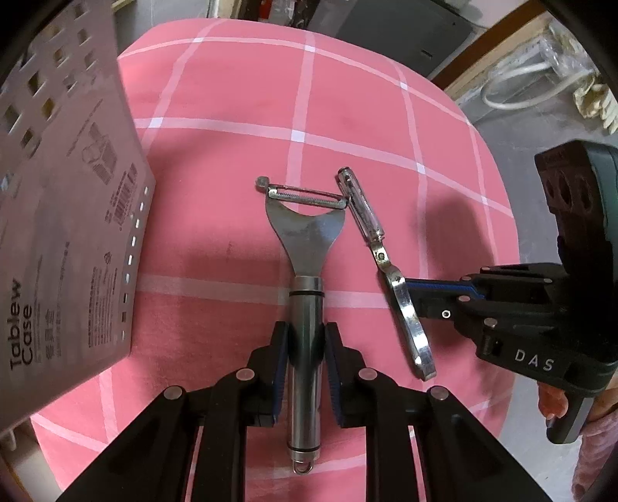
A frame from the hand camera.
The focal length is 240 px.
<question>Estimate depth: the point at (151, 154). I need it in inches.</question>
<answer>4 in</answer>
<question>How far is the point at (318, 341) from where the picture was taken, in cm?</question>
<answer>11 cm</answer>
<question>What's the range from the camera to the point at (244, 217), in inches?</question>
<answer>5 in</answer>
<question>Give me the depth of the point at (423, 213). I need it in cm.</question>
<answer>16 cm</answer>
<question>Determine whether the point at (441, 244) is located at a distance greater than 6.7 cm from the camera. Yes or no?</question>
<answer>yes</answer>
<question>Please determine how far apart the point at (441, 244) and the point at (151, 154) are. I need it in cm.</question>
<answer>21 cm</answer>
